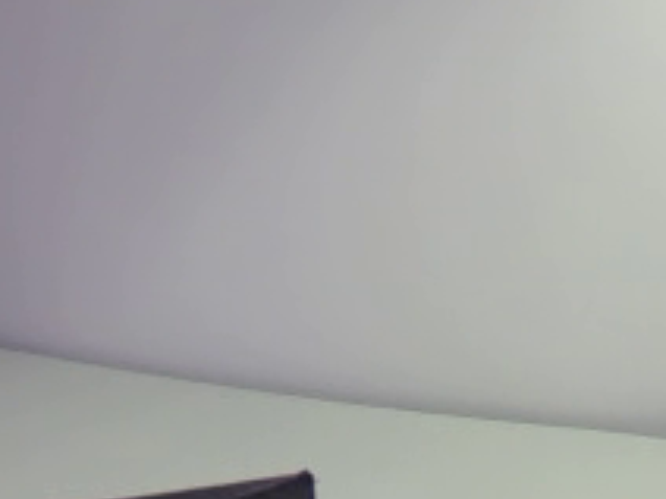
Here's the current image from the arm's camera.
Looking at this photo, what's the depth of the spot at pixel <183, 462>?
=> 60.1 centimetres.
How far is the spot at pixel <271, 324> from where the picture was taken?
=> 83.4 centimetres.
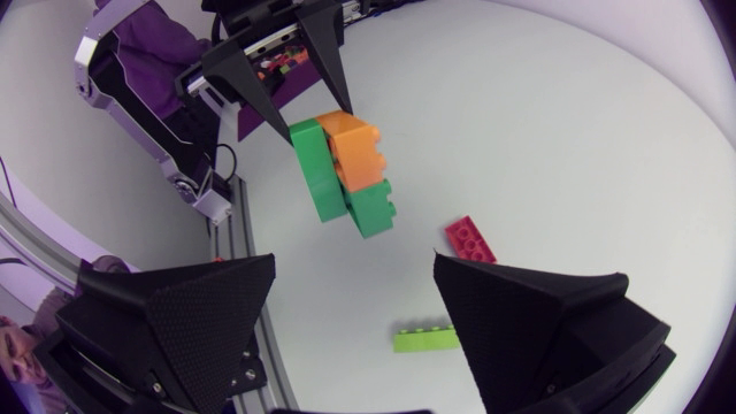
Looking at this photo, what's the depth of the spot at pixel <191, 165>?
=> 38.8 centimetres.
How far is the spot at pixel <212, 227> from where the picture was taken?
=> 45.4 centimetres.
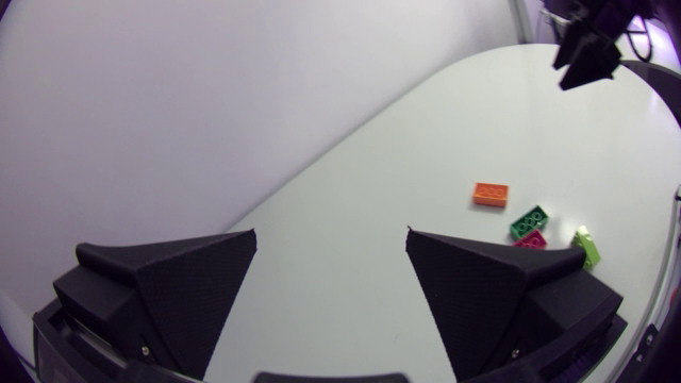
Looking at this photo, what's the depth of the spot at pixel <222, 245>?
=> 7.8 centimetres.
How far is the spot at pixel <476, 314> from where the picture was taken?
=> 5.4 centimetres.
